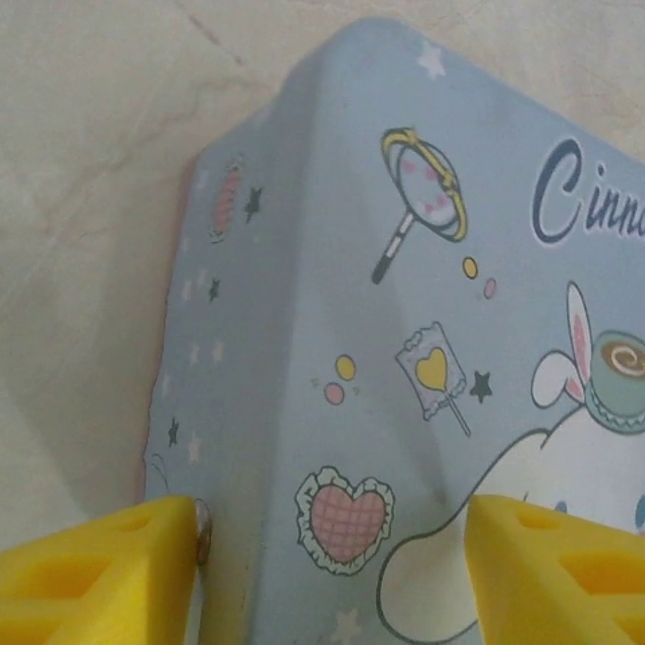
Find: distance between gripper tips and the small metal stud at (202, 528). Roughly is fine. 2 cm
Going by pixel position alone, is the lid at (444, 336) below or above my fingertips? above
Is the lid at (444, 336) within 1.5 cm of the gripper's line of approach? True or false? false
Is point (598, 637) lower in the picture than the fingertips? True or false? true
